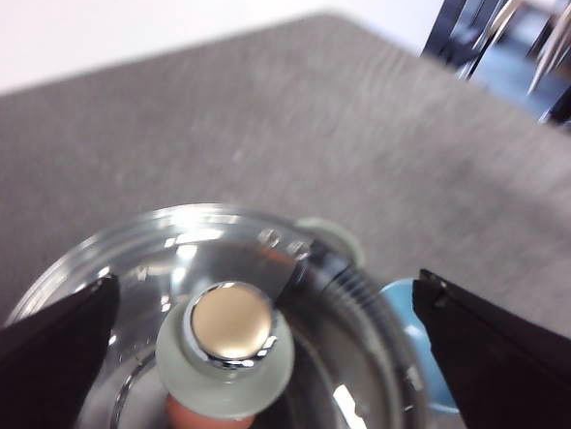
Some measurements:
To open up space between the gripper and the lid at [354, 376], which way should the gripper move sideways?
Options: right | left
left
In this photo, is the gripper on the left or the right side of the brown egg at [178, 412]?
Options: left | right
right
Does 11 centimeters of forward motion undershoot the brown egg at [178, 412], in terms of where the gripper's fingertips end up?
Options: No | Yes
No
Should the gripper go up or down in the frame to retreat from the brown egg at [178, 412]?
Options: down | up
up
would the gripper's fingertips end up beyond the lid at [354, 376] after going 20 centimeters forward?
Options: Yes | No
Yes
